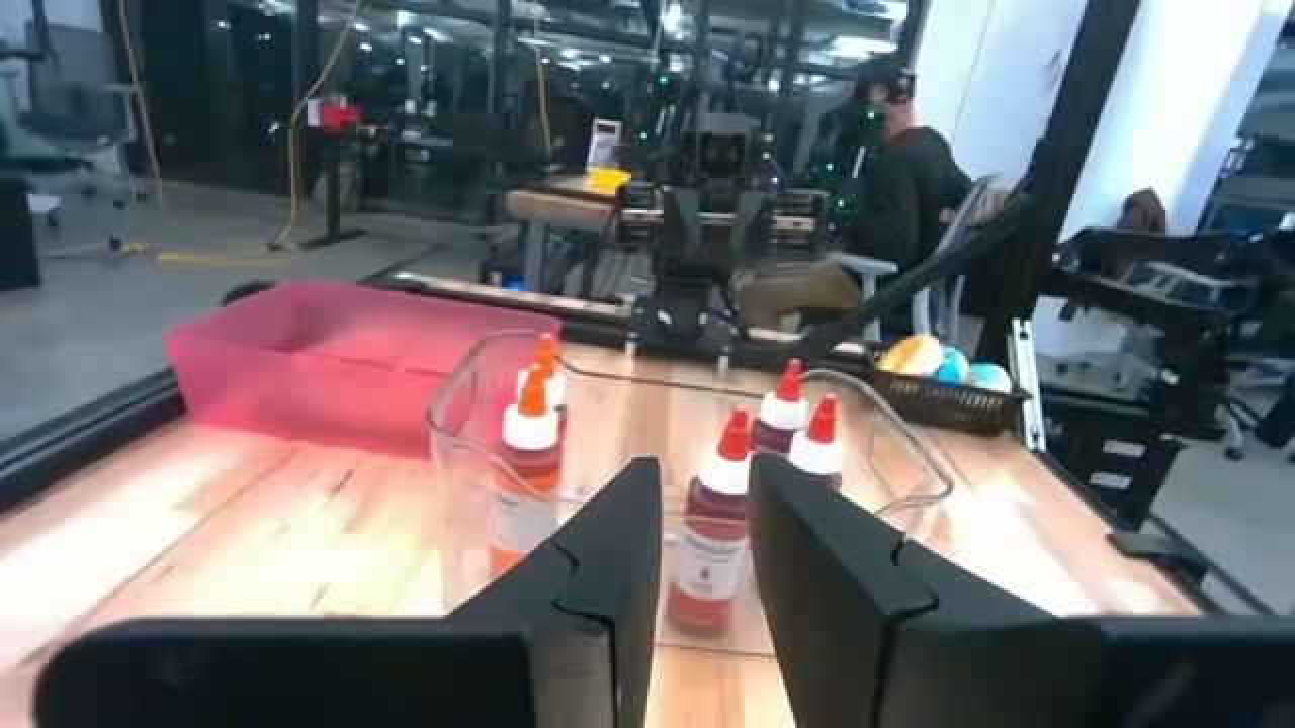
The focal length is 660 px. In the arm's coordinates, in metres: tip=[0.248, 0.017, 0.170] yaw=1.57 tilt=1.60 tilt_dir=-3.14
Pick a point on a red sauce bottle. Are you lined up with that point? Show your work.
Red sauce bottle: pixel (709, 549)
Going straight down, the gripper lands: below the picture
Error right in the picture ≈ 0.036 m
Error up in the picture ≈ 0.178 m
Picture right, in the arm's axes = (cos(yaw), sin(yaw)) = (cos(1.57), sin(1.57)) = (0.001, 1.000)
Picture up, in the arm's axes = (-sin(yaw), cos(yaw)) = (-1.000, 0.001)
Move = error right * picture right + error up * picture up = 0.036 * (0.001, 1.000) + 0.178 * (-1.000, 0.001) = (-0.178, 0.036) m
Target = tip + move = (0.248, 0.017) + (-0.178, 0.036) = (0.070, 0.053) m
Distance to move = sqrt((-0.178)^2 + 0.036^2) = 0.182 m
Lined up (within 0.02 m)? 0.182 >= 0.02, so no
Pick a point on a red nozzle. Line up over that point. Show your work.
Red nozzle: pixel (735, 443)
Going straight down, the gripper lands: below the picture
Error right in the picture ≈ 0.040 m
Error up in the picture ≈ 0.186 m
Picture right, in the arm's axes = (cos(yaw), sin(yaw)) = (cos(1.57), sin(1.57)) = (0.001, 1.000)
Picture up, in the arm's axes = (-sin(yaw), cos(yaw)) = (-1.000, 0.001)
Move = error right * picture right + error up * picture up = 0.040 * (0.001, 1.000) + 0.186 * (-1.000, 0.001) = (-0.186, 0.040) m
Target = tip + move = (0.248, 0.017) + (-0.186, 0.040) = (0.062, 0.057) m
Distance to move = sqrt((-0.186)^2 + 0.040^2) = 0.190 m
Lined up before moving (within 0.02 m)? 0.190 >= 0.02, so no
